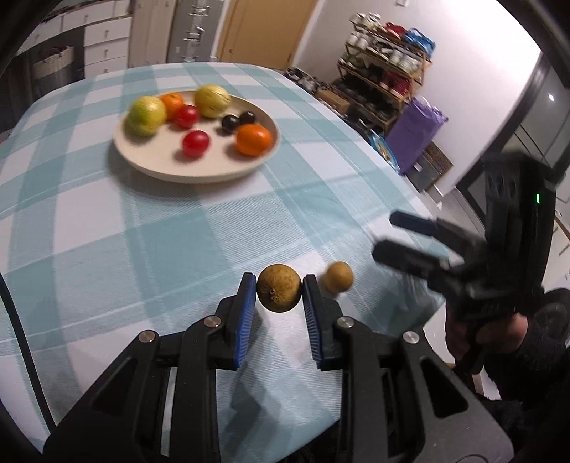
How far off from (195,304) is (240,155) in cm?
16.9

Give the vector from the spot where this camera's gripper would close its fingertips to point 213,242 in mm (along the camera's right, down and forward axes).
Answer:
(-53, -19, 42)

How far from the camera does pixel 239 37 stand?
1.59 m

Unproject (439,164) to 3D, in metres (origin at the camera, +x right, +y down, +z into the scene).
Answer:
(1.178, -0.431, 1.259)

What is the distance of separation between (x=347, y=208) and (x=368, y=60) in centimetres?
183.2

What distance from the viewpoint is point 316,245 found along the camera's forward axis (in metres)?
0.20

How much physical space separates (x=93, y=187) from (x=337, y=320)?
0.23 meters

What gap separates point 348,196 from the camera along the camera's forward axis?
0.27m

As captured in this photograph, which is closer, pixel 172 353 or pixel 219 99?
pixel 172 353

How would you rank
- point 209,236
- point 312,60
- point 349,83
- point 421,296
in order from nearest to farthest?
point 209,236 < point 421,296 < point 349,83 < point 312,60

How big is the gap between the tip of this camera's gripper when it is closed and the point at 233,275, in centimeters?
4.7

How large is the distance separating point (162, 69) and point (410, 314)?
63.7 cm

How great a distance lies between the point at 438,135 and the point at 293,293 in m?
1.78

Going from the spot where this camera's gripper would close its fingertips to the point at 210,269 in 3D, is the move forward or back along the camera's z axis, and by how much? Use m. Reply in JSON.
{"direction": "forward", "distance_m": 0.027}

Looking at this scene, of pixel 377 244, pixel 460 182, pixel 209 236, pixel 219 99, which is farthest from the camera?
pixel 460 182

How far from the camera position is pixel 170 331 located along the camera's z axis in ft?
0.40

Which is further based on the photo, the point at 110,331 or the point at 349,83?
the point at 349,83

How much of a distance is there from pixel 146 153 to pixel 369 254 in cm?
26.6

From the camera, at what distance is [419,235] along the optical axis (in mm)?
274

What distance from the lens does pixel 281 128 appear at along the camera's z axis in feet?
1.04

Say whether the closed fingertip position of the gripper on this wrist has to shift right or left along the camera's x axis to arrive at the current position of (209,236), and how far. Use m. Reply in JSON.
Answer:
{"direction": "left", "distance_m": 0.057}

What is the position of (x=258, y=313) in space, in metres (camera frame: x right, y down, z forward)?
(-0.015, 0.066, 0.150)

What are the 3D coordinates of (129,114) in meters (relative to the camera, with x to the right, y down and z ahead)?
(-0.170, -0.122, 0.182)

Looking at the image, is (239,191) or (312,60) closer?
(239,191)

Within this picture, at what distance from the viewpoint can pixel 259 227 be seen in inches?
7.68

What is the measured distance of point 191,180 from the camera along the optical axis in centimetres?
17.4

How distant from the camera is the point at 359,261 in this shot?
0.683 ft
